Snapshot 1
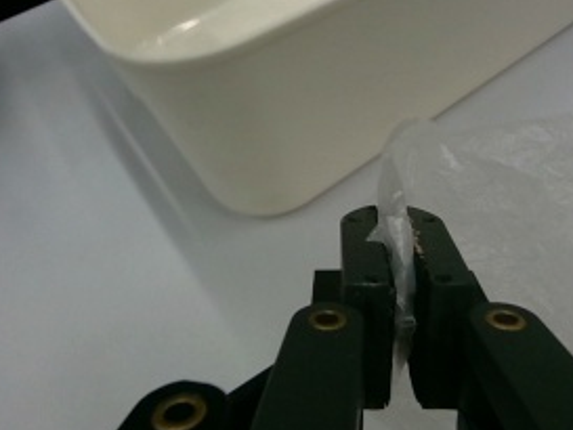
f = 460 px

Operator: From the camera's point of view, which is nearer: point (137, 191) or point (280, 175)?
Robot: point (280, 175)
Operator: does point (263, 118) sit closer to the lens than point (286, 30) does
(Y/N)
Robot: N
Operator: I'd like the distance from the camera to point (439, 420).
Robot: 133 mm
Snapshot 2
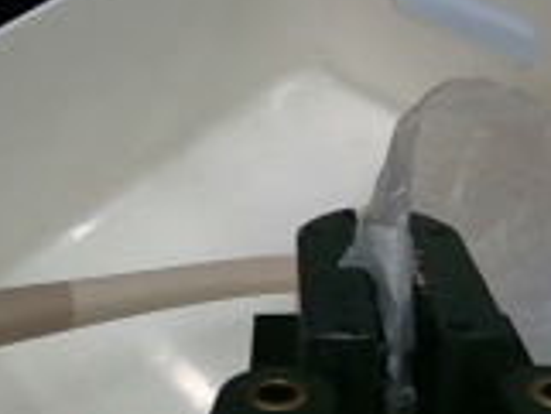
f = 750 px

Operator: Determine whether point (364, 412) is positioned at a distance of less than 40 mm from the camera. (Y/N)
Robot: N
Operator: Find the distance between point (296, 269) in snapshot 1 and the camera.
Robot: 187 mm
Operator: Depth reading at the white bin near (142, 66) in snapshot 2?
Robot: 316 mm
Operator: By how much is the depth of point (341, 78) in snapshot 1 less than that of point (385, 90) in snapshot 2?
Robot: 188 mm
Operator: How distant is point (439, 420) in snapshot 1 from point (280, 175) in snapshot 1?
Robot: 101 mm
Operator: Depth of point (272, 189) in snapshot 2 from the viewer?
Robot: 325 mm
